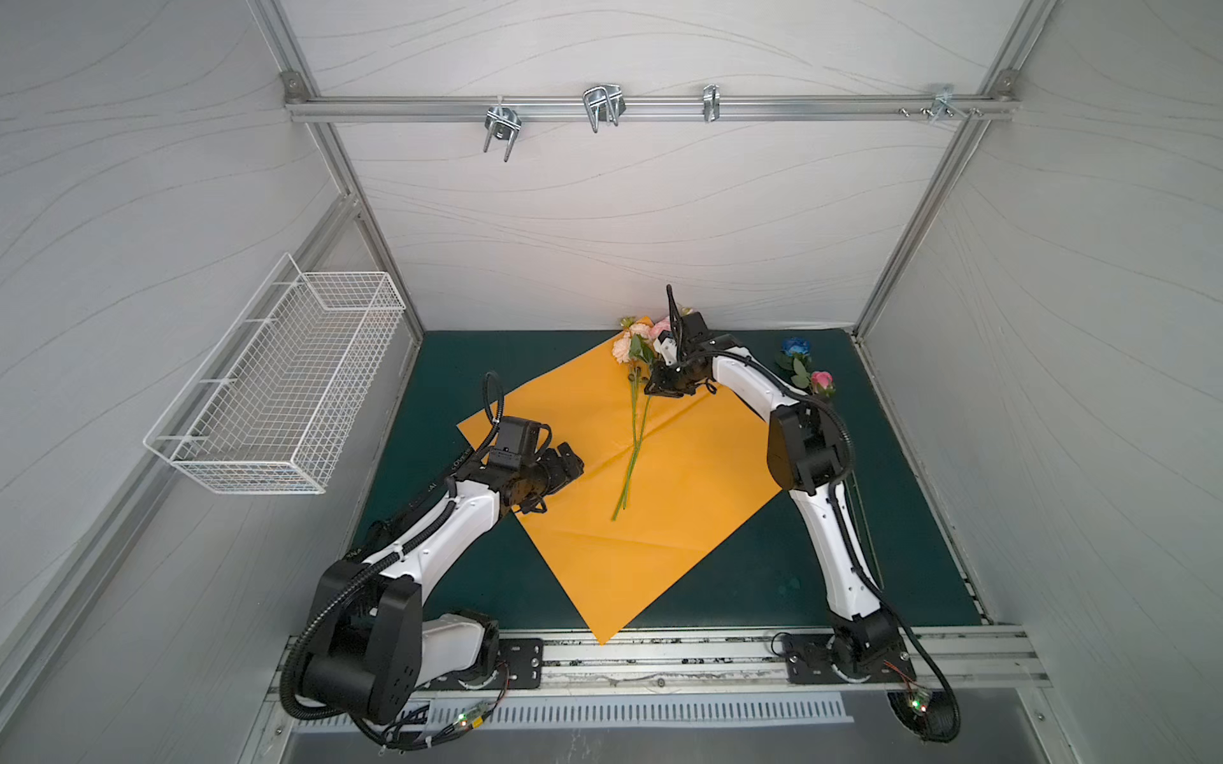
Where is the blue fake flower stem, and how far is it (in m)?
(795, 358), 1.147 m
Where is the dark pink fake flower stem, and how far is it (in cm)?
(823, 382), 108.7 cm
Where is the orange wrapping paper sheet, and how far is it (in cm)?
(662, 477), 103.3 cm
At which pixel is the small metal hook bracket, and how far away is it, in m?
(712, 108), 0.798 m
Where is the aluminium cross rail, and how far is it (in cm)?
(595, 106), 78.4 cm
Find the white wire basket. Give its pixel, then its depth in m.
(272, 405), 0.696 m
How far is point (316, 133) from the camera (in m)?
0.84
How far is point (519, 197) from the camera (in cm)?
97.4
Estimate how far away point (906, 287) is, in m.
1.11
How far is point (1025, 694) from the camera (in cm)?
73.4
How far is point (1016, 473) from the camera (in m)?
0.78
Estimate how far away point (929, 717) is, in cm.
73.6
